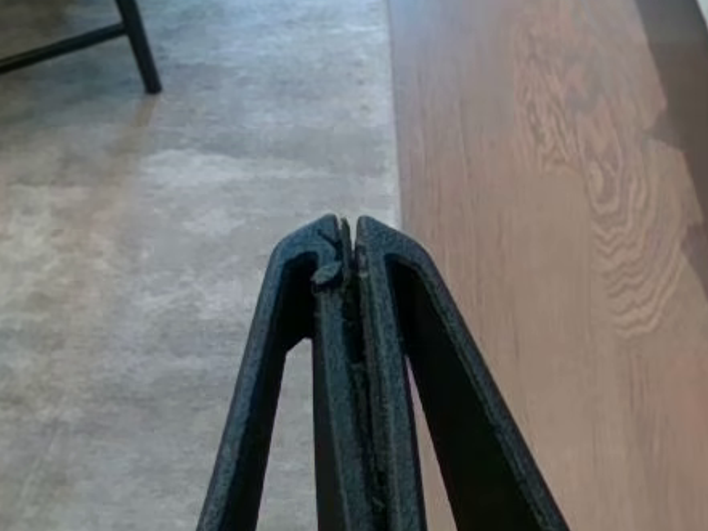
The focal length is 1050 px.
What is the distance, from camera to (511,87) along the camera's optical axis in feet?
5.560

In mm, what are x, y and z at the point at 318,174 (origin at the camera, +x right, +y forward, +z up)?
(-59, 1565, 135)

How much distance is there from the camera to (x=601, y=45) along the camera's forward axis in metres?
1.760

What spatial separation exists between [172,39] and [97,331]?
2.062 ft

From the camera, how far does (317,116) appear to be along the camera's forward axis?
164.9 centimetres

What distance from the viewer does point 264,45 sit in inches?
69.42

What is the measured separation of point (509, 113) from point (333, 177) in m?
0.308

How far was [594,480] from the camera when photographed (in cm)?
124.0

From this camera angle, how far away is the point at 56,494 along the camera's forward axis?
1213mm

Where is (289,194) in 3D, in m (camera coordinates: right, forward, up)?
(-0.100, 1.535, 0.102)

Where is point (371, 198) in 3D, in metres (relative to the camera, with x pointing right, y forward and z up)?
(0.019, 1.479, 0.093)

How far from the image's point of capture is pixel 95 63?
1.734 meters

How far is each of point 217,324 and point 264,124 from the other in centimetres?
39.6

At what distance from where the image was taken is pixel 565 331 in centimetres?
137.9

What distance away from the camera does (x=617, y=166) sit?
1.577m

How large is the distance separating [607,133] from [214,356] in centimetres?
70.7

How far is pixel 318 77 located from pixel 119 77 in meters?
0.331

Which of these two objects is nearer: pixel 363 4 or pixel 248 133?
pixel 248 133

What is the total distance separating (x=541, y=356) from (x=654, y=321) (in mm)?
162
